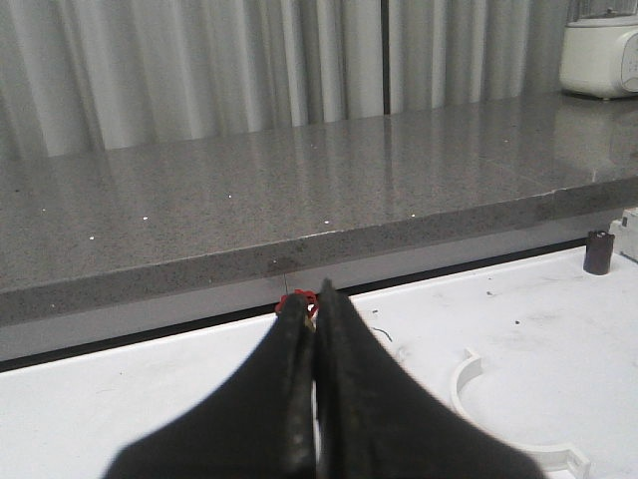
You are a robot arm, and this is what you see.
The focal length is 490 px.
Need to know if point (44, 244) is further from the camera than point (76, 380). (yes/no) Yes.
please estimate depth for point (537, 313)
[m] 0.568 m.
Can you tell if point (14, 276) is closer to the camera than point (333, 109)? (yes/no) Yes.
How far into the scene is point (557, 254), counting from the camera in m? 0.693 m.
Quick one: depth of point (164, 72) in m? 1.052 m.
